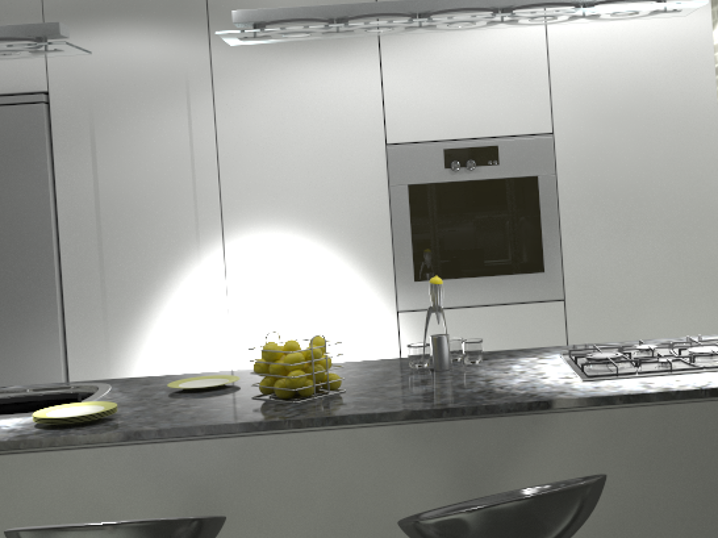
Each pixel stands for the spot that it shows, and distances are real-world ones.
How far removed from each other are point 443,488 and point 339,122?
219cm

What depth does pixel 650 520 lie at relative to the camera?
2.99m

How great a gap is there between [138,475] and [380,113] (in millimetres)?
2228

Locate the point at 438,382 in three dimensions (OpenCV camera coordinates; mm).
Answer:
(230, 323, 3366)

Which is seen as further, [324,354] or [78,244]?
[78,244]

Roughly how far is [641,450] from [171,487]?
1193 millimetres

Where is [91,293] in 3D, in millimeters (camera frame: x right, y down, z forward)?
(-1099, 98, 4940)

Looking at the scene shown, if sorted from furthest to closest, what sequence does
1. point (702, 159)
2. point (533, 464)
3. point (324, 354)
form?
point (702, 159) > point (324, 354) > point (533, 464)

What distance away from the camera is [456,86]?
15.8 ft

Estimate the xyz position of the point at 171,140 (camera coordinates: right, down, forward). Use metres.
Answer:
(-0.77, -0.54, 4.88)

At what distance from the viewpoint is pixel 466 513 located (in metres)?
2.32

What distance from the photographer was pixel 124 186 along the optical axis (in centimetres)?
490

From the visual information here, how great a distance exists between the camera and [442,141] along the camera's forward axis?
4988 millimetres

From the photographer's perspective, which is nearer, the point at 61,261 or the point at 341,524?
the point at 341,524

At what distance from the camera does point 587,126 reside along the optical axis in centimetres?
479

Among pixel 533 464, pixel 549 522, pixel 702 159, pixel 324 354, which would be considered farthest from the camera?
pixel 702 159

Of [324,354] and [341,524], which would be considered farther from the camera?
[324,354]

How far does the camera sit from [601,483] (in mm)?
2423

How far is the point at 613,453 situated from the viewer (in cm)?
298

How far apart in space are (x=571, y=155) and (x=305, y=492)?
2297mm

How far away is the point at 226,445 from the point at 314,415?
0.23 meters

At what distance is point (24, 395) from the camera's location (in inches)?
152

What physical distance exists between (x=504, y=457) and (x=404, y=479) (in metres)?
0.26
